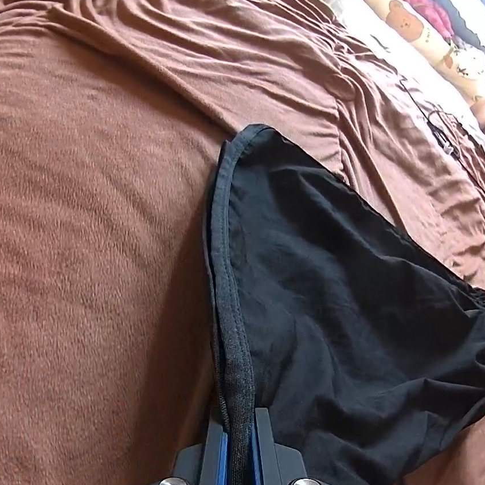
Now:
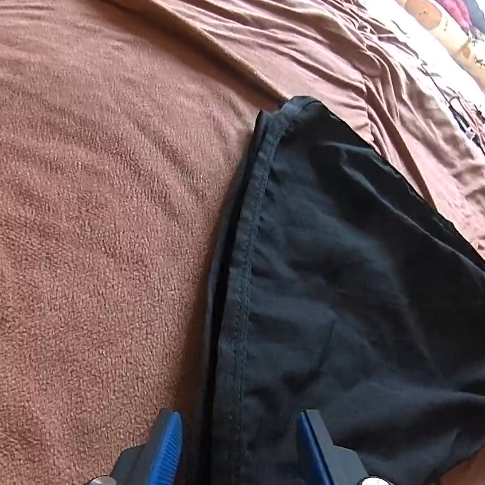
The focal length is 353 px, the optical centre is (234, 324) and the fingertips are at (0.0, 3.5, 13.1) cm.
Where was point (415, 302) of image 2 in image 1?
[374, 312]
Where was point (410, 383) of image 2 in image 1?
[376, 388]
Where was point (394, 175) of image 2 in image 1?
[347, 191]
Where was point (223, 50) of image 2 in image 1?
[190, 93]
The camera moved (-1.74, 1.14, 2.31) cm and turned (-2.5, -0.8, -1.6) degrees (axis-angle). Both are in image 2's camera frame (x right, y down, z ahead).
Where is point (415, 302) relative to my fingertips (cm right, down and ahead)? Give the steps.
Match in image 1: (374, 312)
Lens distortion: too large to triangulate
Depth by eye: about 19.8 cm
Right of the camera: about 11.2 cm
Down from the camera: about -1.4 cm
Offset = (right, down, depth) - fingertips = (11.2, -1.4, 19.8) - (0.0, 3.5, 13.1) = (11.2, -4.9, 6.7) cm
Between the fingers? no
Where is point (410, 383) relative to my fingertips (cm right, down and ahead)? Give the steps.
Match in image 1: (376, 388)
Lens distortion: too large to triangulate
Depth by eye: about 18.4 cm
Right of the camera: about 10.2 cm
Down from the camera: about 3.4 cm
Offset = (right, down, depth) - fingertips = (10.2, 3.4, 18.4) - (0.0, 3.5, 13.1) = (10.2, -0.1, 5.3) cm
Between the fingers? no
